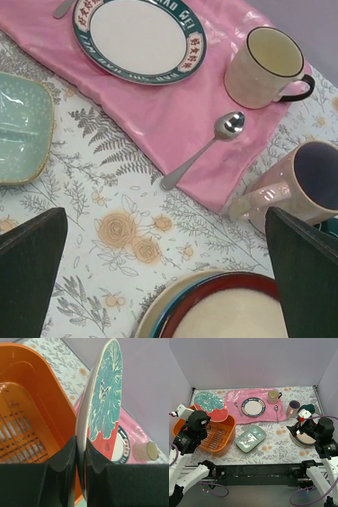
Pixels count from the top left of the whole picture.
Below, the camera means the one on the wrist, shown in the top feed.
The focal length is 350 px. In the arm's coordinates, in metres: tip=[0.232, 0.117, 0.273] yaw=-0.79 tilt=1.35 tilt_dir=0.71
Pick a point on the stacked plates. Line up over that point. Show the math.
Stacked plates: at (226, 337)
Where the gripper would land: (97, 295)
Offset right in the picture ~ 0.127 m
Offset up in the picture ~ -0.040 m
Picture right, in the arm's axes = (cos(yaw), sin(yaw)) = (cos(-0.79), sin(-0.79)) = (0.704, -0.710)
Picture up, in the arm's axes = (-sin(yaw), cos(yaw)) = (0.710, 0.704)
Move = offset right * picture right + offset up * picture up = 0.127 * (0.704, -0.710) + (-0.040) * (0.710, 0.704) = (0.061, -0.118) m
Goal = tip + move = (0.232, 0.117) + (0.061, -0.118) = (0.293, -0.001) m
Distance to move = sqrt(0.061**2 + (-0.118)**2) = 0.133 m
Already lined up (within 0.02 m)? 0.133 >= 0.02, so no
